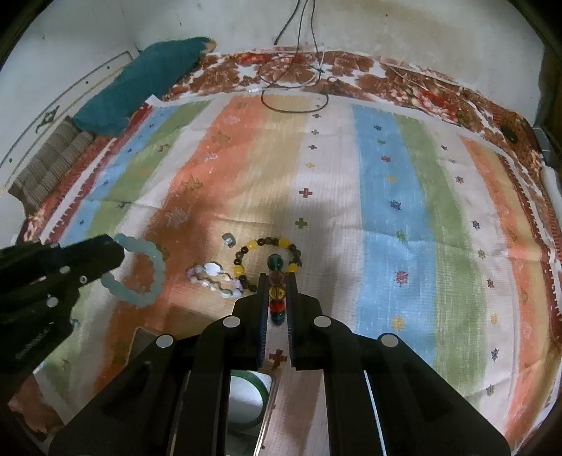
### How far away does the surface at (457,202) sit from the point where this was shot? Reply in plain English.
I'd say 29.7 centimeters.

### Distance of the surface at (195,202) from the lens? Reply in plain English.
Depth: 32.0 centimeters.

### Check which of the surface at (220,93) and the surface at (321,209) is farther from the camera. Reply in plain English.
The more distant is the surface at (220,93).

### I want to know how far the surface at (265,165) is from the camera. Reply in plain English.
Estimated at 35.4 centimeters.

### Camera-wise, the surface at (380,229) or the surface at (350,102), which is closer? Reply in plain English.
The surface at (380,229), it seems.

